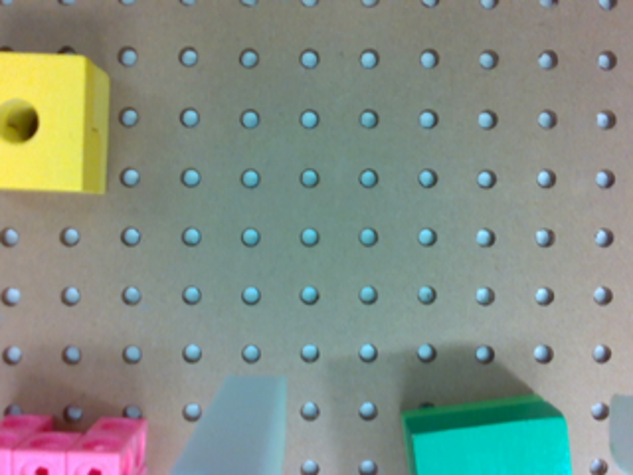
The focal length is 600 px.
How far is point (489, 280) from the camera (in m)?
0.26
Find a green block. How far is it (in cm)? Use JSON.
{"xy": [489, 440], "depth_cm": 23.5}
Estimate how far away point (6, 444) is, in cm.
23.0
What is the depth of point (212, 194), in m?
0.26
